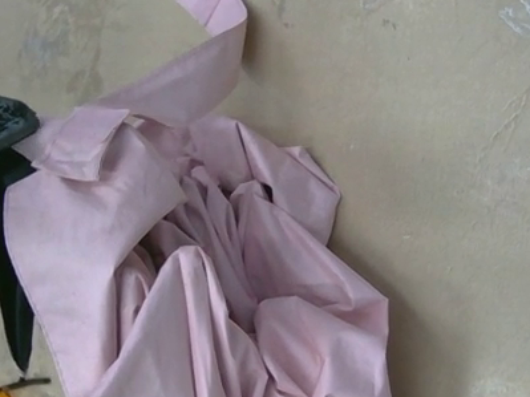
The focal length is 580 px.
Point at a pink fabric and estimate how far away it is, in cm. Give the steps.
Location: (211, 321)
Opposite edges: (30, 298), (331, 253)
Size in the image = √((331 − 30)² + (298 − 253)²) = 304 px
Actual size ≈ 13.1 cm
Distance from the camera = focal length × actual size ÷ size in the image = 580 × 13.1 ÷ 304 = 25.0 cm
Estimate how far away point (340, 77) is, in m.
0.30
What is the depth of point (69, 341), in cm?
22.6
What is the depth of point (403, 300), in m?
0.29
